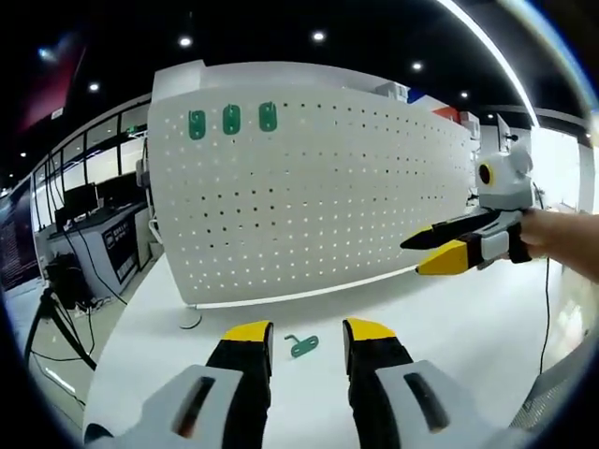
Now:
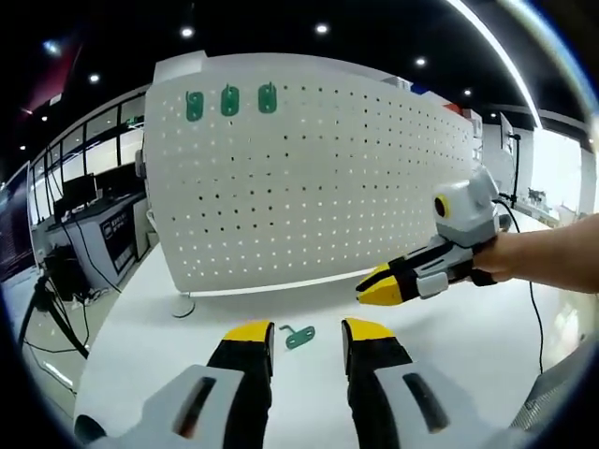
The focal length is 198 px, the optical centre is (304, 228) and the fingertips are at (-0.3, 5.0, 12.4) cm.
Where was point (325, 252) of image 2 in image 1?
[326, 264]
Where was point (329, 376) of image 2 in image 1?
[331, 382]
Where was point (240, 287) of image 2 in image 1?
[245, 299]
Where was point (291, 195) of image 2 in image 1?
[293, 211]
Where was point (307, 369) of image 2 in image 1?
[310, 376]
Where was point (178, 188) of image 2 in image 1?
[183, 205]
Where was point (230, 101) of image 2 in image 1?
[232, 120]
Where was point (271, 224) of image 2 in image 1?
[275, 238]
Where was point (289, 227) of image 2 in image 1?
[292, 241]
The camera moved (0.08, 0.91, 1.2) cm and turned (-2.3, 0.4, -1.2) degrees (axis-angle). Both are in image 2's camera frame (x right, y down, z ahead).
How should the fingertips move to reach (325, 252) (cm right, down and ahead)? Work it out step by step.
Match in image 1: (326, 264)
Lens distortion: small
Without the rotation = (326, 264) rotated by (2.3, -0.4, 1.2) degrees = (324, 256)
Disparity in y = 256 - 252 = 4 px, too small to triangulate
Depth by eye: about 34.4 cm
Right of the camera = (x - centre x) * depth / focal length = (325 - 304) * 34.4 / 198 = 3.6 cm
Down from the camera = (y - centre y) * depth / focal length = (252 - 228) * 34.4 / 198 = 4.2 cm
Offset = (right, down, depth) - fingertips = (3.6, 4.2, 34.4) - (-0.3, 5.0, 12.4) = (3.9, -0.8, 22.0) cm
Between the fingers? no
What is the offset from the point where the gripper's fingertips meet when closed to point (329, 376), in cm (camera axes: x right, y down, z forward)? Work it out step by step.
Match in image 1: (331, 382)
Lens distortion: too large to triangulate
Depth by eye: about 18.6 cm
Right of the camera: about 3.0 cm
Down from the camera: about 17.6 cm
Offset = (right, down, depth) - fingertips = (3.0, 17.6, 18.6) - (-0.3, 5.0, 12.4) = (3.3, 12.6, 6.2) cm
Between the fingers? no
